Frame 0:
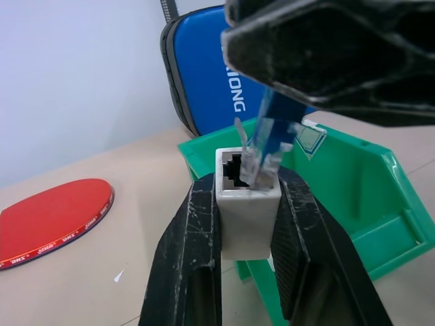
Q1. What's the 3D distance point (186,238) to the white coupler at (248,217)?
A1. 21 millimeters

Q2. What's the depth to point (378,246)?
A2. 157 millimeters

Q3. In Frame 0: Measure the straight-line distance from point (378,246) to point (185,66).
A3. 324 millimeters

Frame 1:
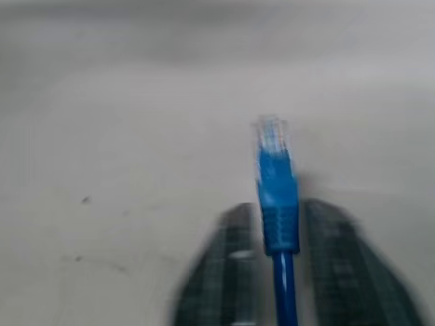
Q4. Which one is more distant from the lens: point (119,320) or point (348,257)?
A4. point (119,320)

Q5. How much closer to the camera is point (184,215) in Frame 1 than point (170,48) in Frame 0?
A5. 258 millimeters

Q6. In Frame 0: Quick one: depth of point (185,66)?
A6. 380 millimeters

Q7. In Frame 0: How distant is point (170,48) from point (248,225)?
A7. 357 millimeters

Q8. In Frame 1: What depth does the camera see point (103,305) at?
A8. 105 millimeters

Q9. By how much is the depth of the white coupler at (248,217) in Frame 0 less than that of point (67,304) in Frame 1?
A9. 31 millimeters

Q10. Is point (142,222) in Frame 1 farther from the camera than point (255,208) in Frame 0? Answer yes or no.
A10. yes

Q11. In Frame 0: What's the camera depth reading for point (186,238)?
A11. 60 millimeters

